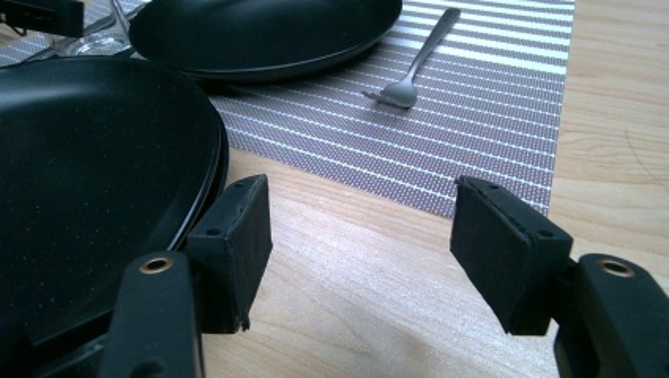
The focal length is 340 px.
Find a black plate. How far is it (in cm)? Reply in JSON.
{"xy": [240, 41], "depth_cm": 27.5}
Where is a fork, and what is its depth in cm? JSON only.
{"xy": [393, 90], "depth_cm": 22.2}
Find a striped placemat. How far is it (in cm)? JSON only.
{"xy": [477, 129], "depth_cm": 20.0}
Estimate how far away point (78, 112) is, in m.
0.198
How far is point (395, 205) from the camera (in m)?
0.167
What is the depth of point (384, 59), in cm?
25.8
